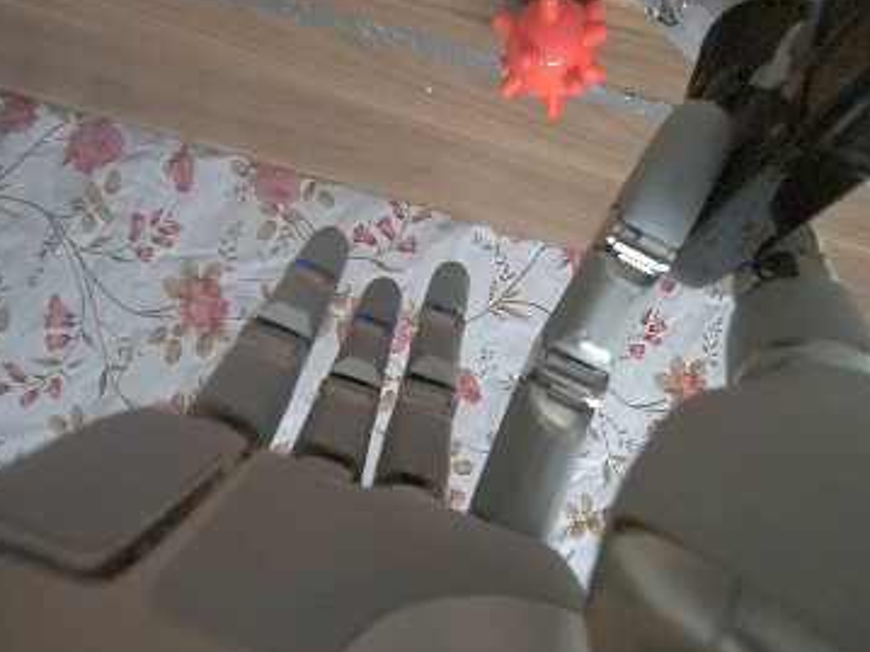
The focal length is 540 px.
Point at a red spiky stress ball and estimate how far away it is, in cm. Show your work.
Pixel: (551, 39)
Edge pixels: (518, 11), (586, 86)
Size in pixels = √((586 - 518)² + (86 - 11)²) = 101 px
Actual size ≈ 5.3 cm
Distance = focal length × actual size / size in pixels = 540 × 5.3 / 101 = 28.3 cm
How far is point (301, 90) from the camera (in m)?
0.465
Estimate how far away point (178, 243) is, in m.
0.615
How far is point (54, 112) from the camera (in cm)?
60.7
